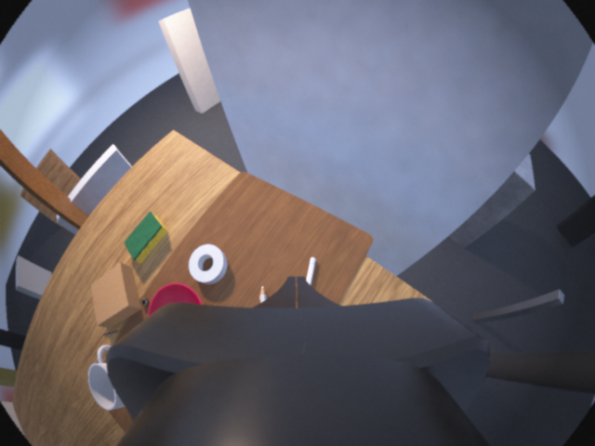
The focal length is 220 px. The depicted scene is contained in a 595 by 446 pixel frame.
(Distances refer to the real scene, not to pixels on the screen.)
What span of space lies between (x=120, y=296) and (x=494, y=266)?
2.013 metres

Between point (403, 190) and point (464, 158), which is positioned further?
point (403, 190)

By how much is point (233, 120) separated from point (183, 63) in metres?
1.781

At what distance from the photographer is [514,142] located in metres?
0.194

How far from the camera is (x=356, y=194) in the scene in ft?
2.004

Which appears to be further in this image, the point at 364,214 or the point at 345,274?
the point at 364,214

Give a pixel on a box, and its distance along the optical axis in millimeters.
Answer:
[115,296], 303 millimeters

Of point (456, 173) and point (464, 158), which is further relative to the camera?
point (456, 173)

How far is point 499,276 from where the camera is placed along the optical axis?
3.545 feet

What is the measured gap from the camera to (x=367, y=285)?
13.10 inches

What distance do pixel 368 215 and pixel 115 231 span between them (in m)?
0.733

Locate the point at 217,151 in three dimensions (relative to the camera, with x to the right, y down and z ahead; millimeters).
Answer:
(-740, -654, 1817)

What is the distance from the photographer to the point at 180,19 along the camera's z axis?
3.925ft

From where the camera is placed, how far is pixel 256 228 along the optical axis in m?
0.396

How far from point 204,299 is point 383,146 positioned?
0.461 meters

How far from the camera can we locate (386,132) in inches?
14.96

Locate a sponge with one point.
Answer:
(145,237)

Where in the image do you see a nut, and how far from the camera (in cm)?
(143, 302), 33.4 cm

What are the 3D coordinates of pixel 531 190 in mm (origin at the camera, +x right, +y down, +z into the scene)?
(1127, -155, 587)

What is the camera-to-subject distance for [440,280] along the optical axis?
1.148m
